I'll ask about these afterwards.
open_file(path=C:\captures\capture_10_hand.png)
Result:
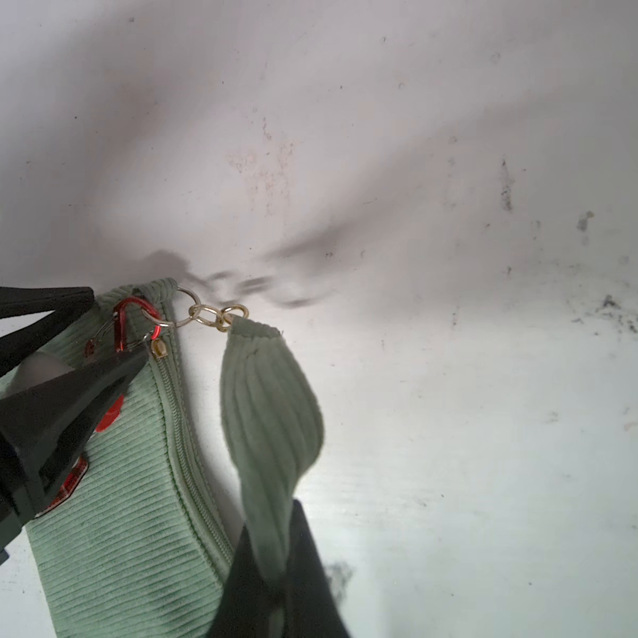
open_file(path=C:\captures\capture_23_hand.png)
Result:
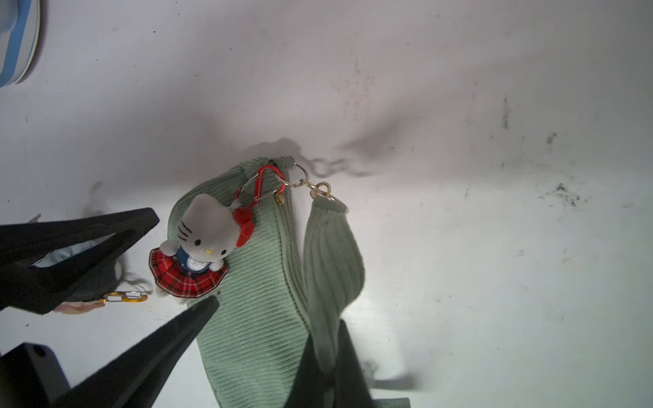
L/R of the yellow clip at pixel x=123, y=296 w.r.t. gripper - Left.
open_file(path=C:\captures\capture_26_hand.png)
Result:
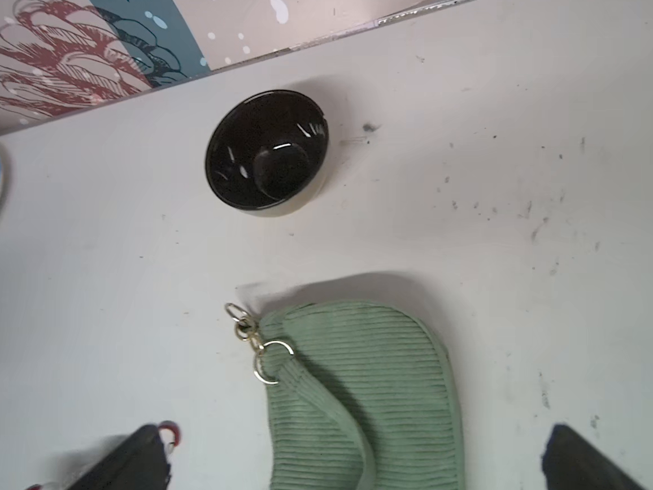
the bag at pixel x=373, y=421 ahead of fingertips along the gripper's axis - 0.131 metres.
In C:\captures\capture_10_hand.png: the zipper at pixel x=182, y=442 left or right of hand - Left.
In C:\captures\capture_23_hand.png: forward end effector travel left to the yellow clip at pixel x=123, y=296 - 0.148 metres.
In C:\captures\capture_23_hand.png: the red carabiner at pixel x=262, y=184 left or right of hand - Left.
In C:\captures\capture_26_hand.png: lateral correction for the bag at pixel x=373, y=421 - Right by 0.013 metres.
